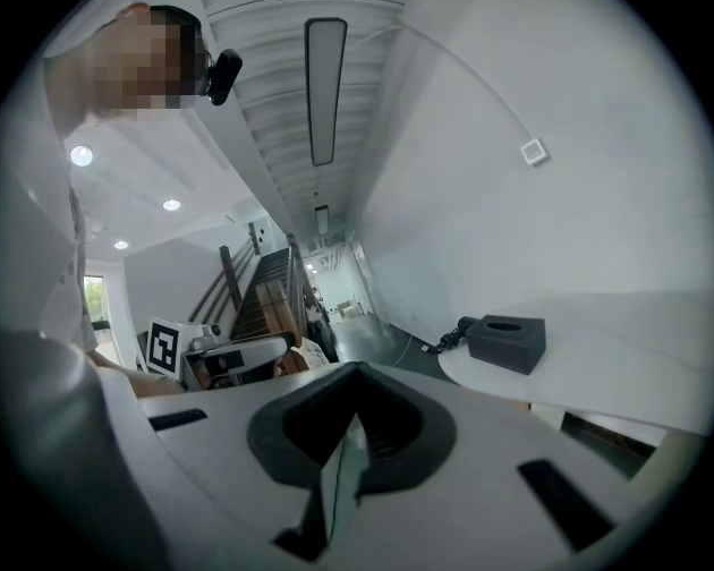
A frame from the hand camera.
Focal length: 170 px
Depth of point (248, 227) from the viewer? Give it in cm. 525.9cm
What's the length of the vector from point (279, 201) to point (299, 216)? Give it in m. 1.022m
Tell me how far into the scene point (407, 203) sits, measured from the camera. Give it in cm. 140.0cm
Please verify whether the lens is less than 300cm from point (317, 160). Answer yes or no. yes
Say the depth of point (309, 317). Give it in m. 2.655m
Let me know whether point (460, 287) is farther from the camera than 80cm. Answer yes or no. yes
